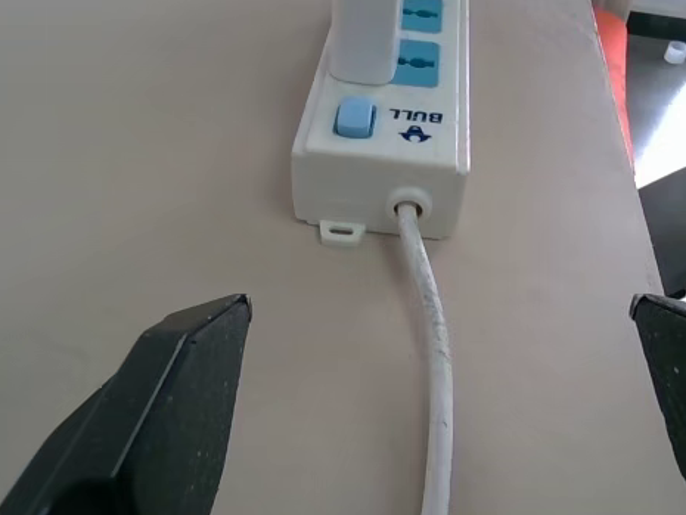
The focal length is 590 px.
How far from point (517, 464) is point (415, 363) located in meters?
0.040

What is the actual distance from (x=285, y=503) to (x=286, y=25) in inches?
8.93

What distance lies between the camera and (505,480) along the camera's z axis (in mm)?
145

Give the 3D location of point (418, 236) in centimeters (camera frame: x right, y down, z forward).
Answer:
(2.4, -0.6, 18.3)

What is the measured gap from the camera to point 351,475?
0.148m

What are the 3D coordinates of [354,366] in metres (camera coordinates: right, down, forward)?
(0.004, 0.032, 0.169)

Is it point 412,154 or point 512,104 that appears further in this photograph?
point 512,104

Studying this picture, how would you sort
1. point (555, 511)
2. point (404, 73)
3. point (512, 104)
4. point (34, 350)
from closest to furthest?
point (555, 511) → point (34, 350) → point (404, 73) → point (512, 104)

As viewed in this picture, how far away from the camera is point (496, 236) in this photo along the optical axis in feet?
0.662

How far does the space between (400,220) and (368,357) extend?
0.152ft

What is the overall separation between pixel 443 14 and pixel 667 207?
0.260m

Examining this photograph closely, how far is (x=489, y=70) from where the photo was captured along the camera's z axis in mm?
270

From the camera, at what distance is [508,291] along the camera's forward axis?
186 mm

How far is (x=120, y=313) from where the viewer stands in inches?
7.12

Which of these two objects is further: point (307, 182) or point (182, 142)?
point (182, 142)

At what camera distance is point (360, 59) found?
0.199 metres

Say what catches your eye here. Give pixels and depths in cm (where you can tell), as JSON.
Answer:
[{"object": "power strip", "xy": [387, 109], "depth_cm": 19.5}, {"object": "thin white cord", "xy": [440, 403]}]

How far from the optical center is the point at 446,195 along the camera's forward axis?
0.613ft
